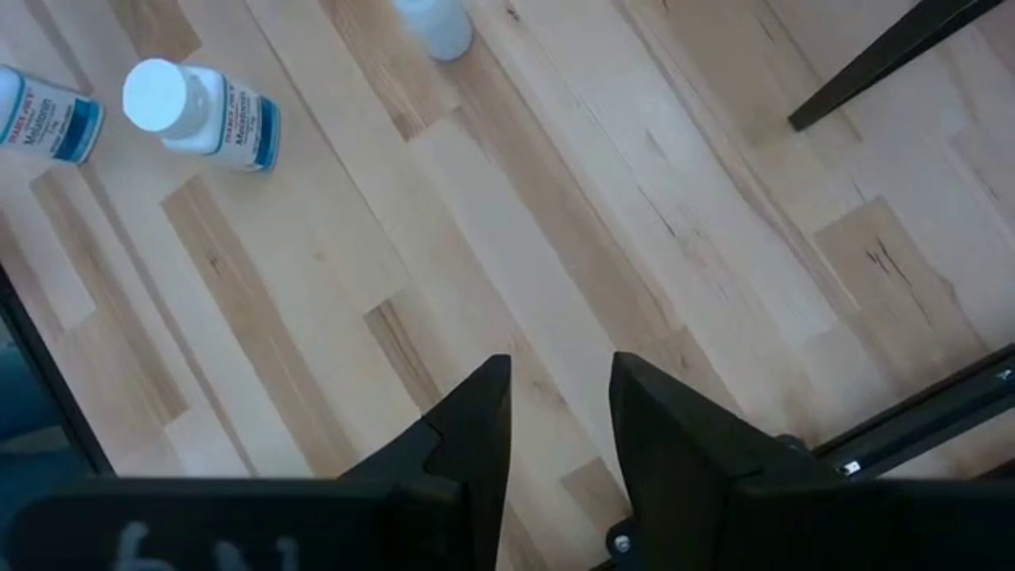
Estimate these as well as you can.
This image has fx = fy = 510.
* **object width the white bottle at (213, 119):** 5 centimeters
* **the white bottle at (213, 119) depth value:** 29 centimeters
